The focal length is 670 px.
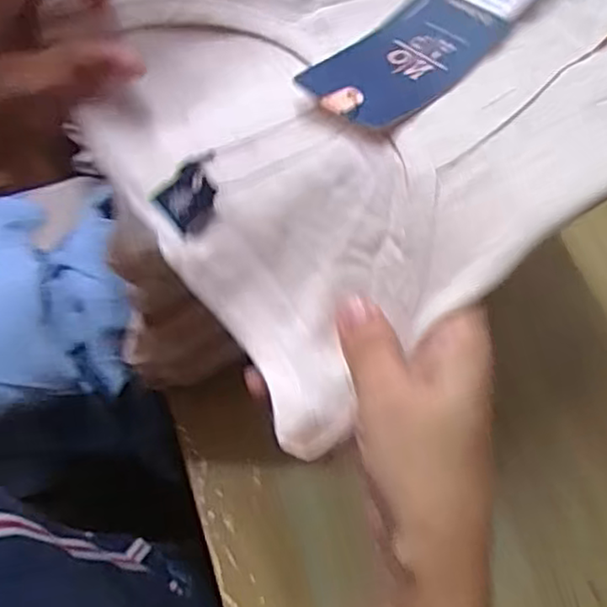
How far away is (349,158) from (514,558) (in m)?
0.287

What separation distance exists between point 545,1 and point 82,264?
471 millimetres

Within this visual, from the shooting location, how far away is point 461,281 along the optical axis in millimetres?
232

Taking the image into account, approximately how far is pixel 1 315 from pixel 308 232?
1.203 feet

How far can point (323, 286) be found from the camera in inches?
10.26

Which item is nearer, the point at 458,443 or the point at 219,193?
the point at 458,443

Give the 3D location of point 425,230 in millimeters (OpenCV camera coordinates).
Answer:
(46, -27, 239)

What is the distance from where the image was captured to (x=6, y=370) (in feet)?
1.777

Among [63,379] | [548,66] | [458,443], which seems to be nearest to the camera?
[458,443]

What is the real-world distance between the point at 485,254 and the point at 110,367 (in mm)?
425

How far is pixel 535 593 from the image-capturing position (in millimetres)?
398

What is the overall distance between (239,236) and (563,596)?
1.010 ft

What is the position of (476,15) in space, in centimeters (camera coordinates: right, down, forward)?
(7.6, -12.4, 27.1)

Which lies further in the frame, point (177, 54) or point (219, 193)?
point (177, 54)

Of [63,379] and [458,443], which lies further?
[63,379]

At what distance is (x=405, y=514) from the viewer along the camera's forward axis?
21.1 cm

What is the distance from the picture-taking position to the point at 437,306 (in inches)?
9.27

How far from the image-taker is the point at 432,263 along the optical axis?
0.781 feet

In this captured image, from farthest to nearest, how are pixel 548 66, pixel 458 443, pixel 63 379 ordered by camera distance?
1. pixel 63 379
2. pixel 548 66
3. pixel 458 443

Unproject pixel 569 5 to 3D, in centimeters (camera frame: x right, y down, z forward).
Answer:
(11.5, -12.9, 26.4)

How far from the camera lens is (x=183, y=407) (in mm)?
479

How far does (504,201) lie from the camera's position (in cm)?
23.3

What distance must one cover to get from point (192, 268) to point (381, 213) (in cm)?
7.3
